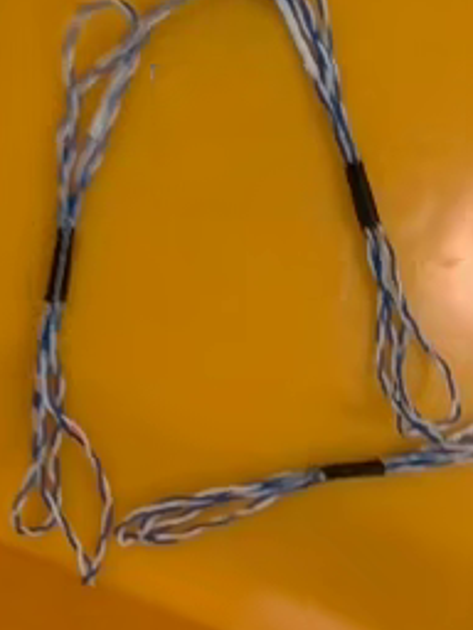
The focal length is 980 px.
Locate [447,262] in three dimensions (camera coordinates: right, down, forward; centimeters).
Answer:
(6.0, -1.5, 27.9)

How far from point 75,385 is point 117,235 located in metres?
0.041

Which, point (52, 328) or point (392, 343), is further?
point (392, 343)

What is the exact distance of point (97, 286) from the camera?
25.7cm

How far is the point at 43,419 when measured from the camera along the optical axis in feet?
0.840

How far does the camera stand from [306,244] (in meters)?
0.269

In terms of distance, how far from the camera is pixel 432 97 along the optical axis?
0.891ft

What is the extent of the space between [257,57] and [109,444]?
110 mm

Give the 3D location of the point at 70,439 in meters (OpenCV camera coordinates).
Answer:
(-0.044, 0.034, 0.260)

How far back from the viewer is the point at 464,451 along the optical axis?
286 mm

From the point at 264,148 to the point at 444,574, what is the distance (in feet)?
0.457

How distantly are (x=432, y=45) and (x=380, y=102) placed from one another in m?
0.021

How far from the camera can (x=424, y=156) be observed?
0.897 ft

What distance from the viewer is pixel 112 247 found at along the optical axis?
0.257 m

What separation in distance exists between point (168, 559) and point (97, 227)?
9.5 centimetres

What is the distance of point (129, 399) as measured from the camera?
0.263 meters

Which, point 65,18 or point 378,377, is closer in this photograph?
point 65,18

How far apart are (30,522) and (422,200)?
5.50 inches

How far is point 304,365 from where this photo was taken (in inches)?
10.75

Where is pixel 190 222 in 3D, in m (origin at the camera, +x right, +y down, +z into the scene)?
(-0.012, -0.024, 0.261)

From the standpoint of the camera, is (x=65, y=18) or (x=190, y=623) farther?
(x=190, y=623)
